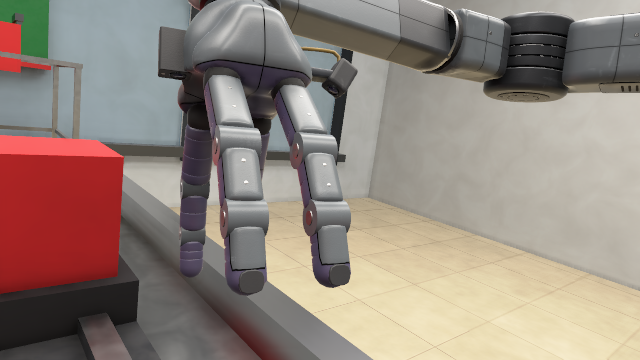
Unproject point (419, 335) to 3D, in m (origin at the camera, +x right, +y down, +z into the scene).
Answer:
(0.578, 0.904, 2.380)

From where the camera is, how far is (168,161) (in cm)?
414.3

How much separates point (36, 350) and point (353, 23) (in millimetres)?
481

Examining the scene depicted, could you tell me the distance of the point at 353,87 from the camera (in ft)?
18.120

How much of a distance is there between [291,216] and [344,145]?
155.4 centimetres

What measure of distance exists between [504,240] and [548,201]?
0.650 metres

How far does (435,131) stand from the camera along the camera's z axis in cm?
528.1

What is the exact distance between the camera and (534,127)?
14.276 ft

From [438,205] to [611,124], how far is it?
6.725 feet

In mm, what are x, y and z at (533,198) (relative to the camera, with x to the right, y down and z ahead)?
(2275, 197, 4364)

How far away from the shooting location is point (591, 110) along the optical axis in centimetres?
395.0

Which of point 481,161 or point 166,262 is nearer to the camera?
point 166,262

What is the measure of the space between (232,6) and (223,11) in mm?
17

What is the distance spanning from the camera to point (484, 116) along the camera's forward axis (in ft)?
15.666

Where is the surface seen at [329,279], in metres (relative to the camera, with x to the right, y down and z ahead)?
(0.005, 0.048, 0.198)

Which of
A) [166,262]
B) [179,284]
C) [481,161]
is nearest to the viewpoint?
[179,284]

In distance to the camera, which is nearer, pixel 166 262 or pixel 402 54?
pixel 402 54

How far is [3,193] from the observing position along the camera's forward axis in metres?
0.417

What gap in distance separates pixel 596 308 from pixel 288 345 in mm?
3534

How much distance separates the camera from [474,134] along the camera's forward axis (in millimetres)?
4872

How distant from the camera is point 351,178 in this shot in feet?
19.288

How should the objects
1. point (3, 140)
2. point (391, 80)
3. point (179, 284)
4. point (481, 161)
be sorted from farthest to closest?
point (391, 80), point (481, 161), point (179, 284), point (3, 140)

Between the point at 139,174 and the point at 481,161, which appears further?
the point at 481,161
